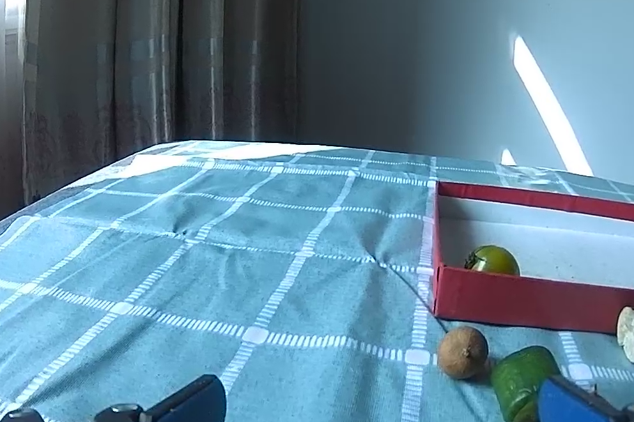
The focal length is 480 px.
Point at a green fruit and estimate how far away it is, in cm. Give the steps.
Pixel: (487, 258)
Endpoints: (468, 256), (516, 261)
Apparent size = √((516 - 468)² + (261 - 256)²) = 48 px
Physical size ≈ 3.1 cm
Depth = focal length × physical size / apparent size = 480 × 3.1 / 48 = 31.0 cm
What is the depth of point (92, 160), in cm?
78.1
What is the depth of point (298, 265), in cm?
33.0
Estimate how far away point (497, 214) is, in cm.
43.4
